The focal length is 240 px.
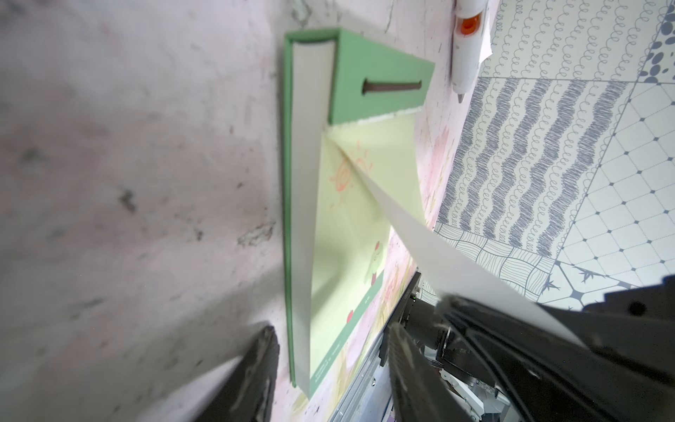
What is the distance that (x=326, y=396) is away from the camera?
0.187 metres

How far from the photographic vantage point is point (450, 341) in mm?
351

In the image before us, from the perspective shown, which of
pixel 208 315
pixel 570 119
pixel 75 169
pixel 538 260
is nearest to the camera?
pixel 75 169

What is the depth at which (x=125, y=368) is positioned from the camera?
0.169ft

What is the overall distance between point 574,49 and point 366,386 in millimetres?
707

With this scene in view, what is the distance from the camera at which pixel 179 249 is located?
54 mm

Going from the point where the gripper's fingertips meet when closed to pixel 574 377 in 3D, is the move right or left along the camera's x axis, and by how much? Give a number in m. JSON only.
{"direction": "right", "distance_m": 0.075}

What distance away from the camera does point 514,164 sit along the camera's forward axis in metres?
0.562

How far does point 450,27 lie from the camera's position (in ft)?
0.675

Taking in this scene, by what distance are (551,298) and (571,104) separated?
41.4cm

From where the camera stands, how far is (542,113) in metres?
0.521

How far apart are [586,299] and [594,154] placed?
30.2 cm

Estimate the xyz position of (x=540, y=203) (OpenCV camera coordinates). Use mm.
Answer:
(484, -4, 548)

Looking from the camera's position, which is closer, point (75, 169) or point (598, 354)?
point (75, 169)

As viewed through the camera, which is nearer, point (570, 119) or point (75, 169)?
point (75, 169)

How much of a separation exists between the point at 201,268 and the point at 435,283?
8.6 cm

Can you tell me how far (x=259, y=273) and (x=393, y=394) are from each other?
2.57 inches

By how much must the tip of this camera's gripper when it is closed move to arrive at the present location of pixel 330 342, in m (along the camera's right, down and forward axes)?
(-0.001, 0.017, 0.030)

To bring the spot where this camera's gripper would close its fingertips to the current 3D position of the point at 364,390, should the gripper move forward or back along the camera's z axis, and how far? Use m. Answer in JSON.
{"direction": "forward", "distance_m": 0.212}

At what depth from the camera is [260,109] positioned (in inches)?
2.47

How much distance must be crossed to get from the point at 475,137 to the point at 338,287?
0.636 m

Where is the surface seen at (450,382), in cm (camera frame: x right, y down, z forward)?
(20.8, 29.1, 41.5)

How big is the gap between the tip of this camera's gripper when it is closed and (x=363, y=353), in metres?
0.204

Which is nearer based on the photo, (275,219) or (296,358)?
(275,219)

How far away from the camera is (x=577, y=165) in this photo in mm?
504

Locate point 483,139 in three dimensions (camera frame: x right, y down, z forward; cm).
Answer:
(37.6, -15.5, 58.8)

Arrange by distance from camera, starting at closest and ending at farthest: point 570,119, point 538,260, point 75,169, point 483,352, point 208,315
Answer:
point 75,169 → point 208,315 → point 483,352 → point 570,119 → point 538,260
